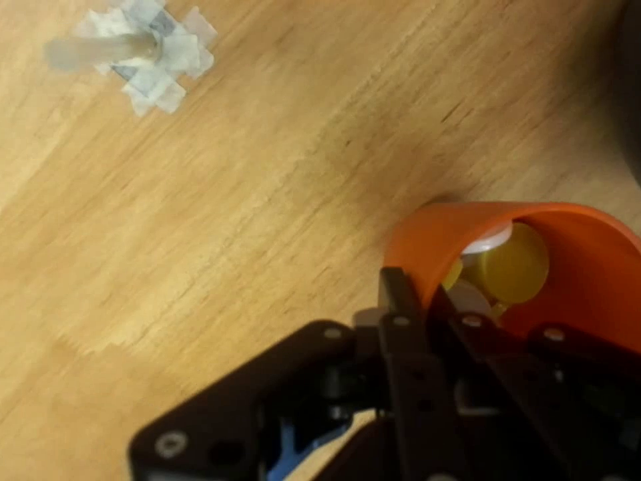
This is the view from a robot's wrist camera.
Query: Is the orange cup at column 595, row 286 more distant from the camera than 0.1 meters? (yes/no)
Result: yes
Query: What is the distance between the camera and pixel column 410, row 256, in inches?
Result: It's roughly 6.8 inches from the lens.
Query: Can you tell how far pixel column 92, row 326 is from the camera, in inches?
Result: 10.0 inches from the camera.
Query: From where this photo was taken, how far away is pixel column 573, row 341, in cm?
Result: Its depth is about 11.8 centimeters.
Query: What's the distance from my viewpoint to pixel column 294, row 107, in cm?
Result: 21.5 centimeters or so.
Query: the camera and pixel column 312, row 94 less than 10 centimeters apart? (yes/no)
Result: no
